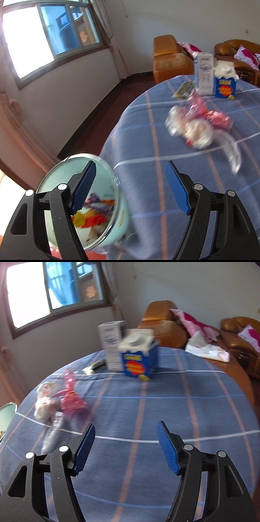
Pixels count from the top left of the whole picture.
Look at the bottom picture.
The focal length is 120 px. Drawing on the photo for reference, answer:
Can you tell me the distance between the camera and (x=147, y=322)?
1.057 m

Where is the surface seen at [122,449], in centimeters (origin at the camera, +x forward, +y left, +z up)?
(15.9, 1.0, -8.1)

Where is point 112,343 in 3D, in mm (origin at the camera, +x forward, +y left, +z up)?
(286, 43, 121)

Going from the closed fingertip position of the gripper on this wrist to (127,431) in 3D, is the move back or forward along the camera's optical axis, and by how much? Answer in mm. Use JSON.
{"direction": "forward", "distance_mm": 56}

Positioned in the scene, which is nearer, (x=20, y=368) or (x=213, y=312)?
(x=20, y=368)

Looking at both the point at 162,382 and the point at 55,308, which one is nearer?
the point at 162,382

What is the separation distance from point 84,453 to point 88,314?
2.010 metres

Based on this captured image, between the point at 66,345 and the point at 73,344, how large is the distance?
0.110 metres

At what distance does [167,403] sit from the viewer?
0.217 meters

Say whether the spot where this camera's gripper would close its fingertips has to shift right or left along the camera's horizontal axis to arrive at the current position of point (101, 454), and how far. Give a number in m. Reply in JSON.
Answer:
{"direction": "left", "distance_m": 0.035}

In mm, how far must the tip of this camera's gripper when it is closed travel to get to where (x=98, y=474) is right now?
78

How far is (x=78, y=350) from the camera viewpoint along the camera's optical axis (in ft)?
5.211

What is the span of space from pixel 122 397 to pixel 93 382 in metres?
0.102

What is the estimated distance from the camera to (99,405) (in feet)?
0.775

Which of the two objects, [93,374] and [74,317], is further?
[74,317]

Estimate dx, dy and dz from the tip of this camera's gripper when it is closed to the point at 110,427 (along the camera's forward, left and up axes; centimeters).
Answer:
(6.4, 2.6, -2.0)

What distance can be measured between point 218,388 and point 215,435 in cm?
11.9

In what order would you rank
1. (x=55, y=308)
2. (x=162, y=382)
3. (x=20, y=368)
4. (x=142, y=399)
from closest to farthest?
(x=142, y=399), (x=162, y=382), (x=20, y=368), (x=55, y=308)

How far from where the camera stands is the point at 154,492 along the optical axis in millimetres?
106

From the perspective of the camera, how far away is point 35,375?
1.076 m

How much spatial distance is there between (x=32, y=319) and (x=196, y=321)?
6.092 ft

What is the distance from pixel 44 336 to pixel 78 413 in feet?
4.525

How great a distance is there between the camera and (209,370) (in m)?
0.271

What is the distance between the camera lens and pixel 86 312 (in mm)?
1511

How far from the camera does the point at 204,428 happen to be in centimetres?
15.9

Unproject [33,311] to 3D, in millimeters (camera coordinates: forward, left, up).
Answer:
(848, 1074, 926)

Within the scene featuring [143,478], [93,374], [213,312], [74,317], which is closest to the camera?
[143,478]
